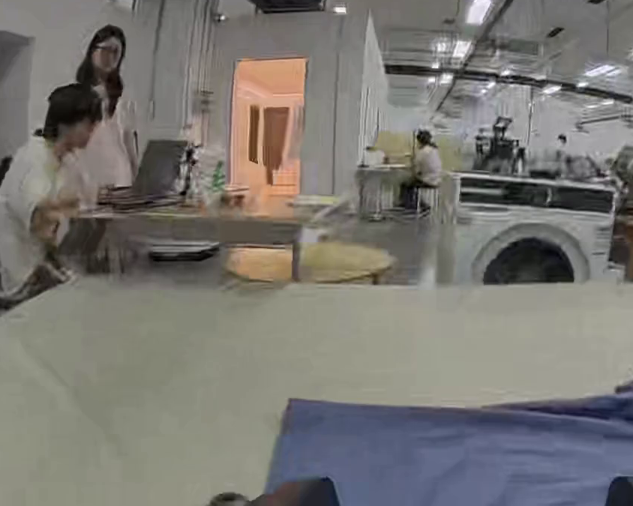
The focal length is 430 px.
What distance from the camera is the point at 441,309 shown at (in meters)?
0.890

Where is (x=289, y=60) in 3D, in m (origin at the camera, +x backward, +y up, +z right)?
(-6.028, 2.801, -0.539)

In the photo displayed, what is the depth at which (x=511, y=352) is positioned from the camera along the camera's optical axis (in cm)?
65.4

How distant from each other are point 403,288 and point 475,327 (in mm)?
292

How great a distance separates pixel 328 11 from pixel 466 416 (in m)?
6.504

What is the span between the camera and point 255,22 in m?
5.946

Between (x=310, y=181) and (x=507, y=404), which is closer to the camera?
(x=507, y=404)

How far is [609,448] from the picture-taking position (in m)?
0.359

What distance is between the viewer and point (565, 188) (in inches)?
49.71

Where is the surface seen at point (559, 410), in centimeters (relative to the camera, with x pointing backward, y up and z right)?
(-43.1, -19.3, 28.6)

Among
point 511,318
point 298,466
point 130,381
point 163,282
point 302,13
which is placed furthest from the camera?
point 302,13

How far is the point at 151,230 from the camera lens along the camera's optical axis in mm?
1280

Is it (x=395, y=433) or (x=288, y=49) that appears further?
(x=288, y=49)

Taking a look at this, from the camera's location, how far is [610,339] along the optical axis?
66.6 centimetres

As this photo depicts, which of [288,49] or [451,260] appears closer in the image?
[451,260]

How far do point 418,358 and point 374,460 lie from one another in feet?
0.922

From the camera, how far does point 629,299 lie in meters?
0.891

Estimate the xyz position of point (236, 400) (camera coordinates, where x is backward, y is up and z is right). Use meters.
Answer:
(-0.560, -0.193, -0.116)

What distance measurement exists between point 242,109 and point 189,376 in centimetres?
623.0

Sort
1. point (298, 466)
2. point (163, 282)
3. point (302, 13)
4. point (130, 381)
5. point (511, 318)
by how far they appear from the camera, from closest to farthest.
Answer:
point (298, 466) < point (130, 381) < point (511, 318) < point (163, 282) < point (302, 13)

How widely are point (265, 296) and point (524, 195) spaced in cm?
89.5

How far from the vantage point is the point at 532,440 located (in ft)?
1.314

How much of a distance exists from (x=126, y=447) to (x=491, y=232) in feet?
4.073
